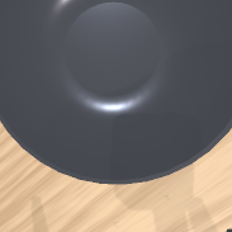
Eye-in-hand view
Question: Pick the farther one: pixel 128,223 or pixel 98,12.
Answer: pixel 128,223

Question: Distance from pixel 111,149 to the bowl at 119,43 (centimeters)? Number only.
Answer: 7.1

Question: Camera distance of pixel 82,106 (centimeters)? Number only.
Answer: 23.6

Question: Give the 3D distance separating pixel 82,106 and pixel 128,223. Use centimeters. Number only.
Answer: 10.0

Question: Find the distance between the bowl at 119,43 and the camera. Use centimeters. Number only.
Answer: 22.6

